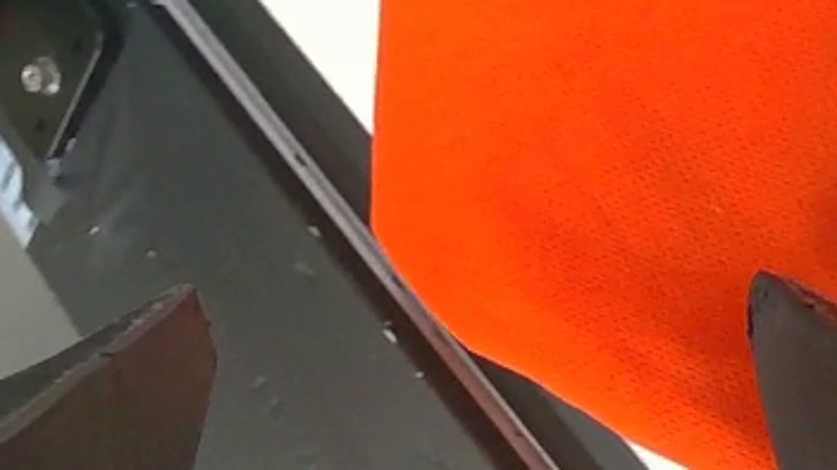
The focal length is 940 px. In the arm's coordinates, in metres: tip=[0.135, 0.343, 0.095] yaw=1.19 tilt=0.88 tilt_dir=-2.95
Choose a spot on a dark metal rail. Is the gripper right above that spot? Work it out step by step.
Dark metal rail: pixel (270, 344)
Spot straight below the gripper: (578, 253)
Gap right in the image ≈ -0.139 m
Gap up in the image ≈ -0.060 m
Image right, in the arm's axes = (cos(yaw), sin(yaw)) = (cos(1.19), sin(1.19)) = (0.372, 0.928)
Image up, in the arm's axes = (-sin(yaw), cos(yaw)) = (-0.928, 0.372)
Move = gap right · image right + gap up · image up = -0.139 · (0.372, 0.928) + (-0.060) · (-0.928, 0.372) = (0.004, -0.151) m
New position = tip + move = (0.135, 0.343) + (0.004, -0.151) = (0.139, 0.192) m
Distance to move = √(0.004² + (-0.151)²) = 0.151 m
Lined up (within 0.02 m)? 0.151 ≥ 0.02, so no
